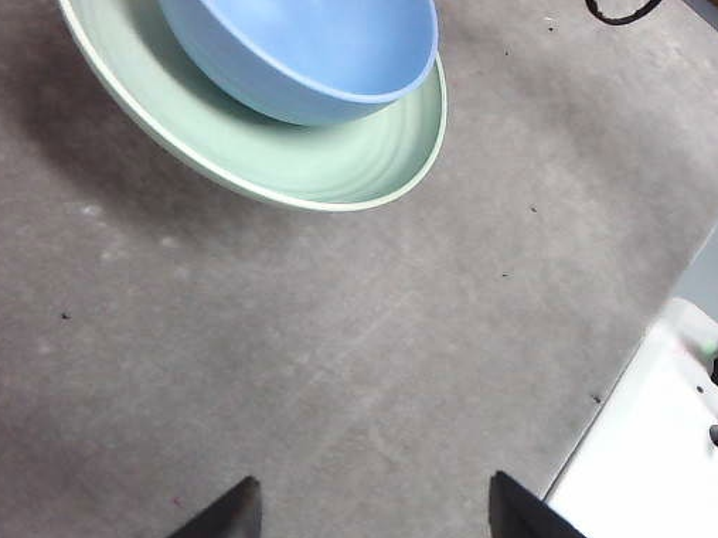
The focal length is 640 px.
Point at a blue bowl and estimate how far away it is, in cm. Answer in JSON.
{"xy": [268, 70], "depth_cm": 29.5}
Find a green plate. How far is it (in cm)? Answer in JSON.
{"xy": [359, 164], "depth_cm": 38.1}
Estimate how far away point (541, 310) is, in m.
0.459
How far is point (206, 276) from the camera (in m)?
0.364
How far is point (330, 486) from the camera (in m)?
0.337
